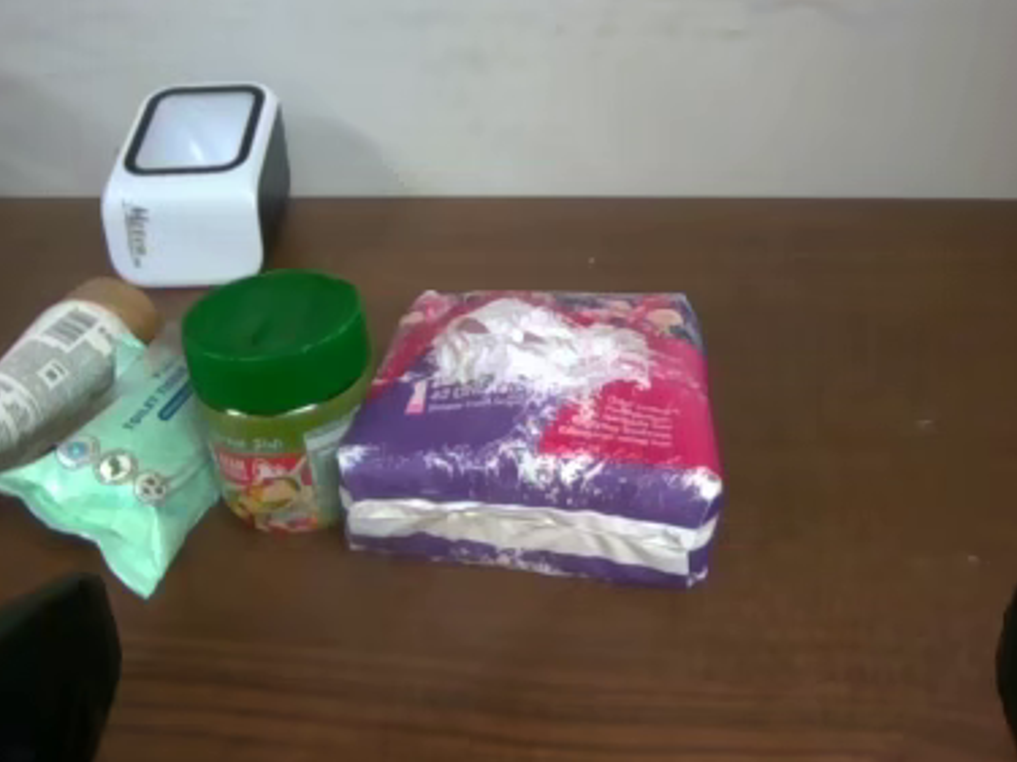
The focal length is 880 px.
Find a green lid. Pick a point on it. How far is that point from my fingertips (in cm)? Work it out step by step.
Where the fingertips would meet: pixel (546, 621), depth ≈ 9.5 cm
Green lid: pixel (275, 337), depth ≈ 31.0 cm
Forward = object depth − fingertip depth = 31.0 − 9.5 = 21.5 cm
Right of the fingertips ≈ -9.6 cm
Down from the fingertips ≈ -2.1 cm
Distance = √(forward² + right² + down²) = √(21.5² + (-9.6)² + (-2.1)²) = 23.6 cm
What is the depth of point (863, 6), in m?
0.56
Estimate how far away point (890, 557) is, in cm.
32.8
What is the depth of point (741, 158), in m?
0.61
